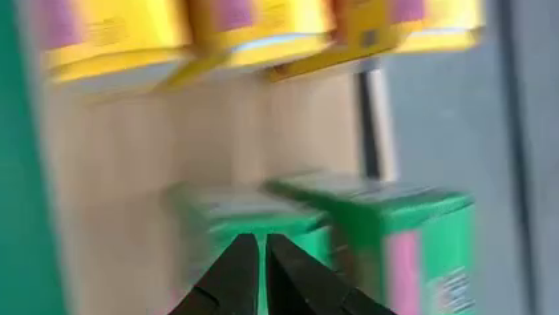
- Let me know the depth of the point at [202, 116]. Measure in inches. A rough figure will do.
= 10
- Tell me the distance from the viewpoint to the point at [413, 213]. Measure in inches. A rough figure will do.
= 7
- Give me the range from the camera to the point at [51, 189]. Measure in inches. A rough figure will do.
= 9
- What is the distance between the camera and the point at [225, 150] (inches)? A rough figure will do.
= 10
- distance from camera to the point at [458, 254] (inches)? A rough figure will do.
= 7
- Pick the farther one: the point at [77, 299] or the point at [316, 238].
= point at [77, 299]
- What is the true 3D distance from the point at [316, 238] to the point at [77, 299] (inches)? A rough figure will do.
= 6
